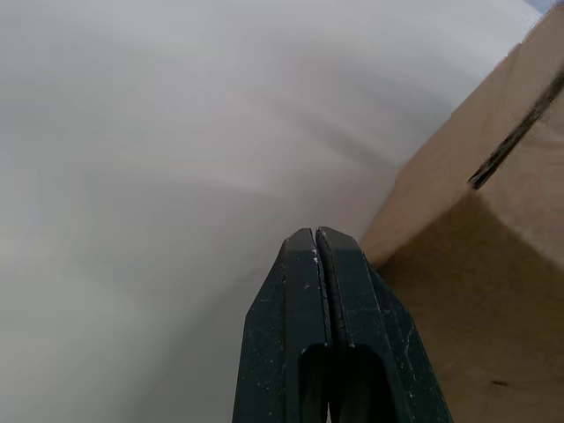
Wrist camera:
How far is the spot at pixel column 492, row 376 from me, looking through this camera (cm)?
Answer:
About 7.4 cm
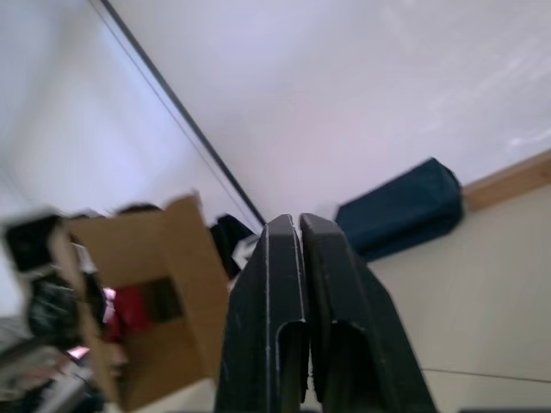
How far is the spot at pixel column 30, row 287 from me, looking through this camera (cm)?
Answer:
About 25.5 cm
